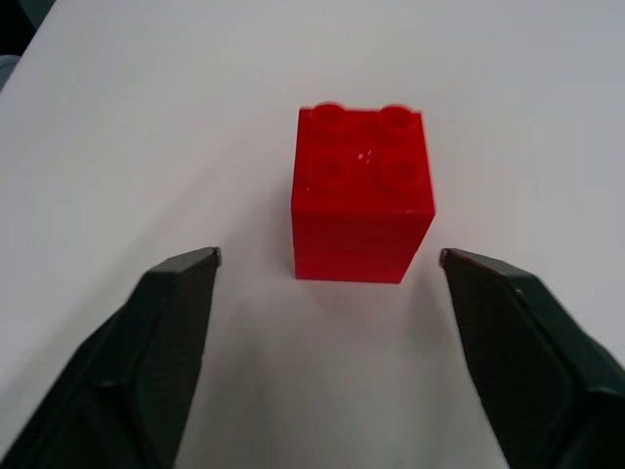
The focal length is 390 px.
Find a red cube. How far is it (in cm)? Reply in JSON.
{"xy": [363, 210], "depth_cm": 8.8}
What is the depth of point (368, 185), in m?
0.091
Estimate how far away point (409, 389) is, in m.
0.100
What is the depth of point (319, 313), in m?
0.113
